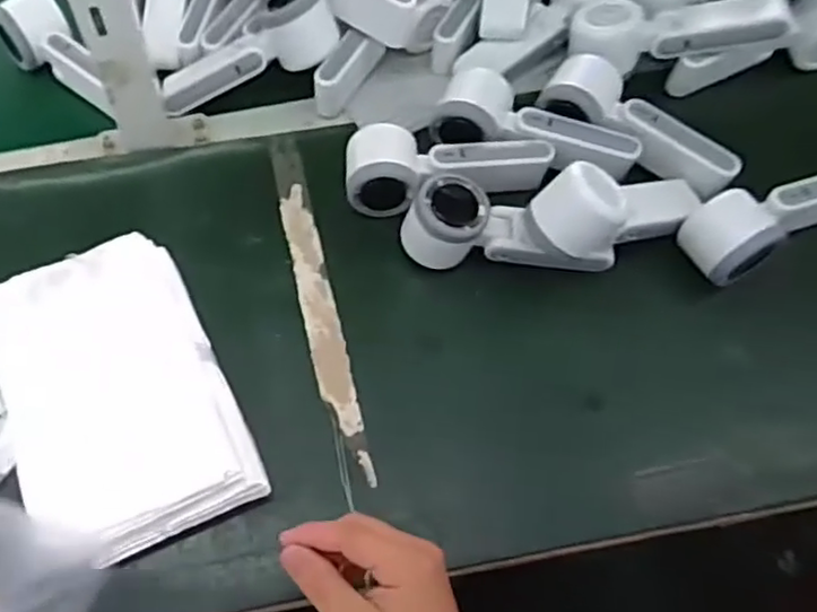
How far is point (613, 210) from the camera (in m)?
0.533
